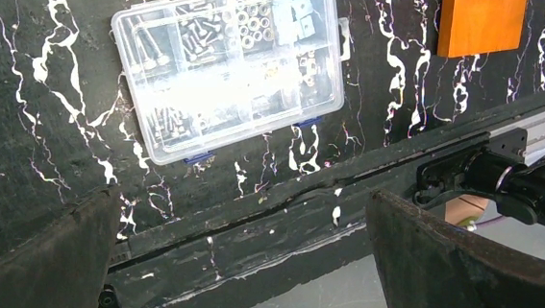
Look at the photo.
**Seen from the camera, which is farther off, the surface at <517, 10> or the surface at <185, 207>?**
the surface at <517, 10>

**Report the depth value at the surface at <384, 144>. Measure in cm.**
53.3 cm

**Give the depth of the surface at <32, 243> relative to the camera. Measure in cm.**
8.8 cm

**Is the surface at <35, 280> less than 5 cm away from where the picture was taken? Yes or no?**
no

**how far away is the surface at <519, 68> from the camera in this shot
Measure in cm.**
59.3 cm

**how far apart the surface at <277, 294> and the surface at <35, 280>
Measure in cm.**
47.8 cm

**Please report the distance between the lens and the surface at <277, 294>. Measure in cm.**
53.7 cm

